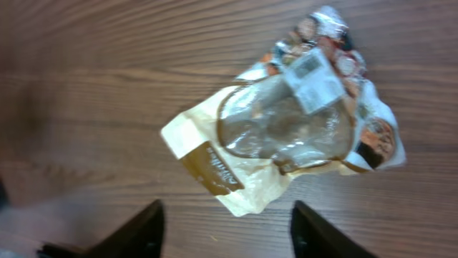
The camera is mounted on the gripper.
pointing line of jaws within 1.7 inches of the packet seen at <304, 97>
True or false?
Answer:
False
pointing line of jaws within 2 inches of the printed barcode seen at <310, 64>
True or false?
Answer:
False
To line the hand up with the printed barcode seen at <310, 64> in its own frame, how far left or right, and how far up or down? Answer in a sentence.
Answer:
Aligning the claw with the printed barcode seen at <310, 64> in the gripper frame takes 3.0 inches right and 1.4 inches up.
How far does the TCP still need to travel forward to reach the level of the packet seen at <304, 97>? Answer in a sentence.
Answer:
The gripper's remaining advance to be level with the packet seen at <304, 97> is 5.4 inches.
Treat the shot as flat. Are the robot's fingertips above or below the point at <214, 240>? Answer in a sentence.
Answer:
In the shot, the robot's fingertips are above the point at <214, 240>.
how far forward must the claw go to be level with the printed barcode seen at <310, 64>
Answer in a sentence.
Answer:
The approach depth from the fingertips to the printed barcode seen at <310, 64> is about 5.7 inches.
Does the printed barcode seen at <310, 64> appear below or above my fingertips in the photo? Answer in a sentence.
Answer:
In the photo, the printed barcode seen at <310, 64> is above the fingertips.
